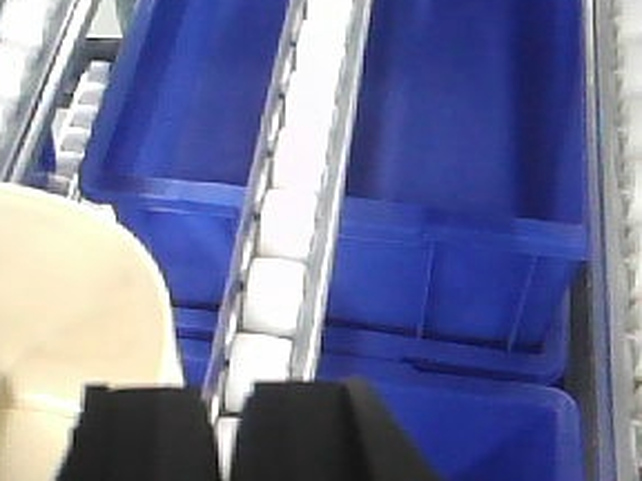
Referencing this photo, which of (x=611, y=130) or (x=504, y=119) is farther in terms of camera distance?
(x=504, y=119)

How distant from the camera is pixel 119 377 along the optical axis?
0.365 meters

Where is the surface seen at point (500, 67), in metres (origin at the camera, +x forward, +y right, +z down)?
(0.927, 0.149, -0.144)

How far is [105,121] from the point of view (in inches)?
30.16

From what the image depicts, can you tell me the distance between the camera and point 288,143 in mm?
480

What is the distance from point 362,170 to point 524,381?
0.201 meters

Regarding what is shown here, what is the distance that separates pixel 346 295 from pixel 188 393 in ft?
2.334

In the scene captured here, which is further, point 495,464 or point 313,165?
point 495,464

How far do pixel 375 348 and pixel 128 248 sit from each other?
55.2 cm

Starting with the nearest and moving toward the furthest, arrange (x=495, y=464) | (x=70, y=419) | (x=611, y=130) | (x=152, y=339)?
(x=152, y=339)
(x=70, y=419)
(x=611, y=130)
(x=495, y=464)

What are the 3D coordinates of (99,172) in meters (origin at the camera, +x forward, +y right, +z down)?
(0.750, -0.152, -0.047)

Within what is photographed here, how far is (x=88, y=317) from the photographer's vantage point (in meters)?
0.354

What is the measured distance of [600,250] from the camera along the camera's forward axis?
1.470 feet

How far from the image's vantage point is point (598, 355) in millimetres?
433

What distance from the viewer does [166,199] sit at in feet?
2.475

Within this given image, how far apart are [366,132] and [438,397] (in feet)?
0.702

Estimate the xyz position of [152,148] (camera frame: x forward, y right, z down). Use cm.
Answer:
(86.3, -13.2, -7.3)

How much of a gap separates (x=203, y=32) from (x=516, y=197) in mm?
312

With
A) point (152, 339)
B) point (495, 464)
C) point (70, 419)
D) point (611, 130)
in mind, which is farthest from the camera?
point (495, 464)

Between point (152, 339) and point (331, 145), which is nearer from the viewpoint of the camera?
point (152, 339)

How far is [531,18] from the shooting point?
963 millimetres

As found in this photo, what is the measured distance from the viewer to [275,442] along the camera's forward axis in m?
0.104

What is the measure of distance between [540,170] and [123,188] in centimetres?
32.0
